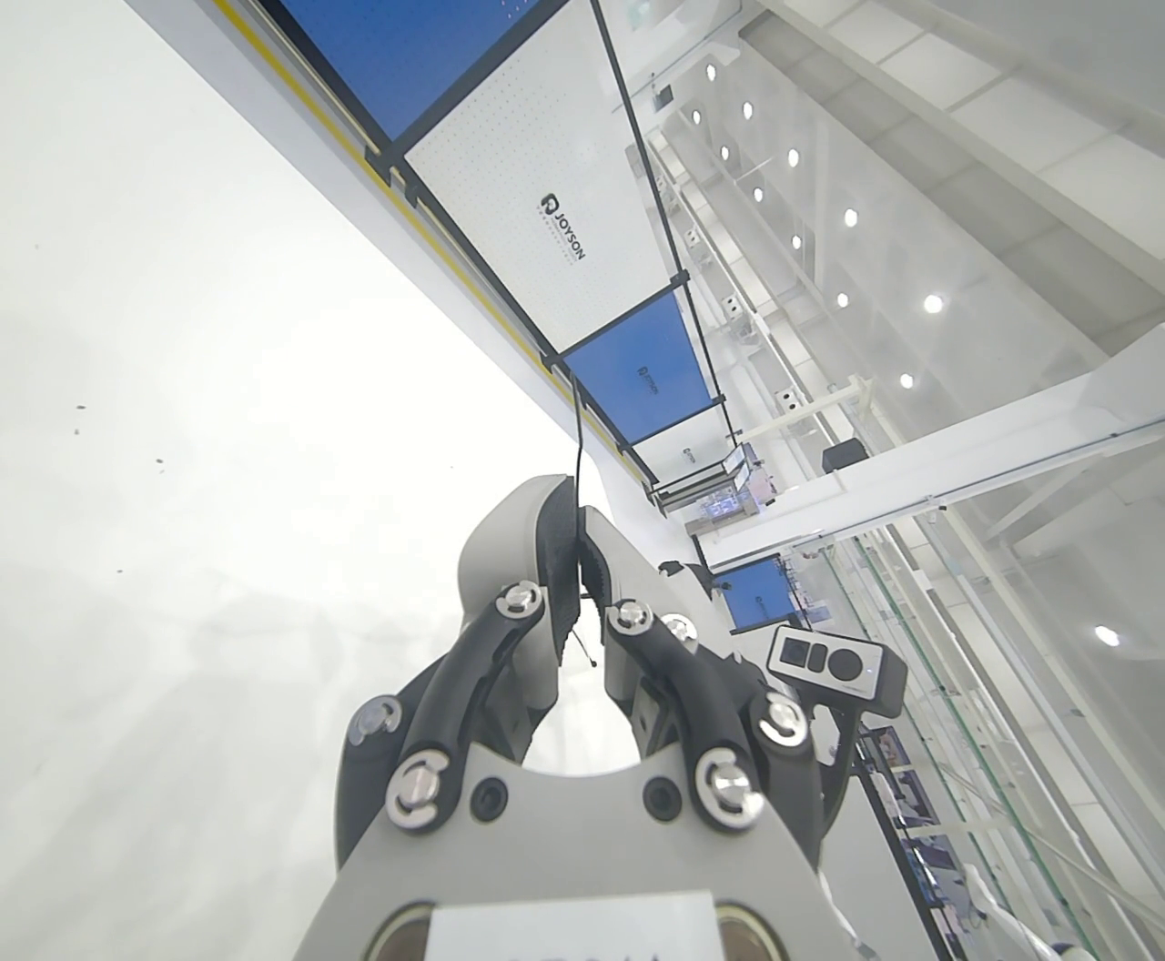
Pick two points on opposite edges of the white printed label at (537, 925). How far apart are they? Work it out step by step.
True size ≈ 3.3 cm
Endpoints: (430, 925), (716, 925)
Size in pixels = 716 − 430 = 286 px
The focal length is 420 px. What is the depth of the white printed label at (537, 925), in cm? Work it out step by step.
Distance = focal length × true size / size in pixels = 420 × 3.3 / 286 = 4.8 cm
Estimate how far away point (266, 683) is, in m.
0.181
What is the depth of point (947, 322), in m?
3.021
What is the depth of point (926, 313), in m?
3.158
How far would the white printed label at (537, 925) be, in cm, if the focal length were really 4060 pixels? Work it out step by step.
Distance = focal length × true size / size in pixels = 4060 × 3.3 / 286 = 46.8 cm
